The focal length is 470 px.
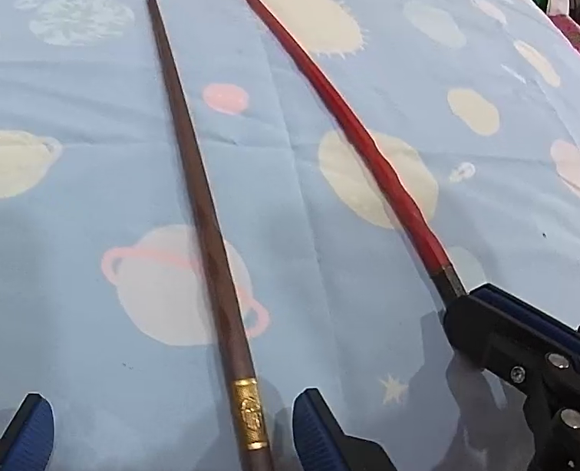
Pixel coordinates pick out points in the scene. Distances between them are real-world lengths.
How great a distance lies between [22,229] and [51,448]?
7.2 centimetres

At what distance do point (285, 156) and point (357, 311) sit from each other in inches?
2.58

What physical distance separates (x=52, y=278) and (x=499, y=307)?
0.15 metres

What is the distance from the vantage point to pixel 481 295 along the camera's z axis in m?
0.16

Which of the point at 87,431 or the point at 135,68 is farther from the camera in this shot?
the point at 135,68

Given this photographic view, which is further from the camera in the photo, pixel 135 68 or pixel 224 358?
pixel 135 68

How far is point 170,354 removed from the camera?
130 mm

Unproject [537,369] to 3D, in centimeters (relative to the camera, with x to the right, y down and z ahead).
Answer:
(7.5, 3.6, 12.2)

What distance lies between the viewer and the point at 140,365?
0.12m

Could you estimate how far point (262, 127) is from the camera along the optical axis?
0.616ft

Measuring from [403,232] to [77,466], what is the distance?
13.9 centimetres

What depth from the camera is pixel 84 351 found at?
122 millimetres

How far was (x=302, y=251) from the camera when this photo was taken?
0.16 meters

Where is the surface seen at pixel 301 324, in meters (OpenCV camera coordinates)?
(0.004, 0.028, 0.147)

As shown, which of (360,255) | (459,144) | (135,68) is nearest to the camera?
(360,255)

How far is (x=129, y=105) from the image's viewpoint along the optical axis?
176mm

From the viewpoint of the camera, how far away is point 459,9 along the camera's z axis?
12.54 inches

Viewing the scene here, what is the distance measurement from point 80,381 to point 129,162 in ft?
0.27

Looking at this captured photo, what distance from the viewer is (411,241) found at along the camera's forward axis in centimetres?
17.9

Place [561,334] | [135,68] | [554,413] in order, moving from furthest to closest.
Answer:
[135,68], [561,334], [554,413]

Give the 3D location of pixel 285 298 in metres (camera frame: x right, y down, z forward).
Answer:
(-0.001, 0.020, 0.150)

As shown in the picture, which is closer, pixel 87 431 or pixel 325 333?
pixel 87 431

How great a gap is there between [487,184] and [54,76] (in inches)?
7.90
